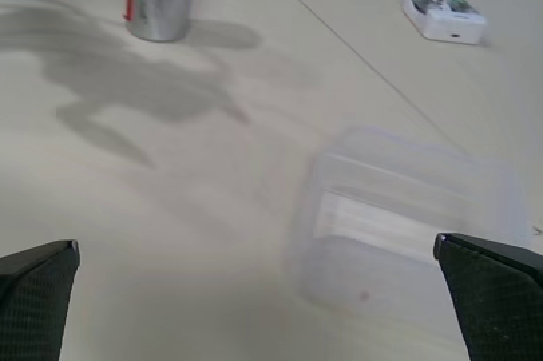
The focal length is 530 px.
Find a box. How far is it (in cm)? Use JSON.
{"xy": [443, 15], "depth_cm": 52.3}
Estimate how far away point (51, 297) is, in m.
0.09
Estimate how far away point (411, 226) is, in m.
0.32
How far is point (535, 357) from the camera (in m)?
0.07
